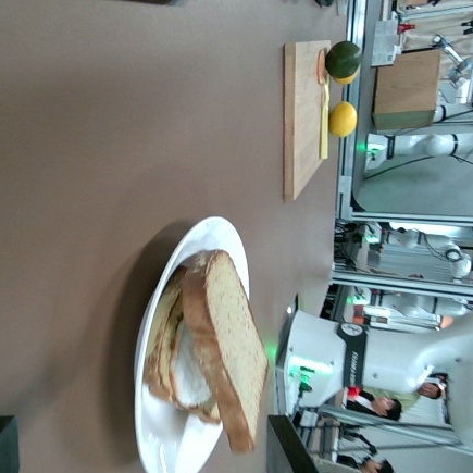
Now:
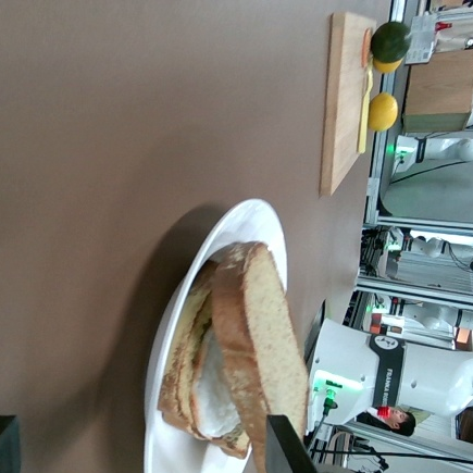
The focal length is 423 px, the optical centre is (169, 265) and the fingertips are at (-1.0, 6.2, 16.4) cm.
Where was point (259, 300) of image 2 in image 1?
[219, 295]
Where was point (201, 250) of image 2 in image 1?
[170, 260]
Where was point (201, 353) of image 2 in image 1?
[176, 339]
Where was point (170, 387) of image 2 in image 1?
[152, 365]
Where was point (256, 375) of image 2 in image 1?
[217, 352]
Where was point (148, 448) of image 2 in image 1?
[138, 415]
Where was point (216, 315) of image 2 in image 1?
[186, 308]
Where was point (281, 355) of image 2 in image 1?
[240, 337]
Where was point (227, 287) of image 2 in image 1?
[194, 286]
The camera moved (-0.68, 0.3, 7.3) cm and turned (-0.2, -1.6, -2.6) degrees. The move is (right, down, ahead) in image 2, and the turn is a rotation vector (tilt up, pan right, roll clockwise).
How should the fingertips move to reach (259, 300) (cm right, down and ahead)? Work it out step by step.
Match in image 1: (219, 295)
Lens distortion: small
Without the rotation = (219, 295) rotated by (0.2, 1.6, 2.6) degrees = (230, 296)
Shift in x = 230 - 259 = -29 px
Pixels from centre = 230 - 169 = 61 px
Depth = (focal length · move right - pixels from centre · move ahead) / shift = (423 · (-0.68) - 61 · 7.3) / (-29) = (-287.64 - 445.3) / (-29) = -732.94 / (-29) = 25.3 cm
Right of the camera = (x - centre x) · depth / focal length = (259 - 169) · 25.3 / 423 = 5.4 cm
Down from the camera = (y - centre y) · depth / focal length = (300 - 265) · 25.3 / 423 = 2.1 cm
From the fingertips = (right, down, depth) - fingertips = (5.4, 2.1, 25.3) - (-1.0, 6.2, 16.4) = (6.4, -4.1, 8.9) cm
Is that point where the fingertips would close? no
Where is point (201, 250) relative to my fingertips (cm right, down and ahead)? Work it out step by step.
Match in image 1: (170, 260)
Lens distortion: small
Without the rotation = (170, 260) rotated by (0.2, 1.6, 2.6) degrees = (182, 259)
Shift in x = 182 - 201 = -19 px
Pixels from centre = 182 - 169 = 13 px
Depth = (focal length · move right - pixels from centre · move ahead) / shift = (423 · (-0.68) - 13 · 7.3) / (-19) = (-287.64 - 94.9) / (-19) = -382.54 / (-19) = 20.1 cm
Right of the camera = (x - centre x) · depth / focal length = (201 - 169) · 20.1 / 423 = 1.5 cm
Down from the camera = (y - centre y) · depth / focal length = (250 - 265) · 20.1 / 423 = -0.7 cm
From the fingertips = (right, down, depth) - fingertips = (1.5, -0.7, 20.1) - (-1.0, 6.2, 16.4) = (2.5, -6.9, 3.7) cm
Is that point where the fingertips would close? no
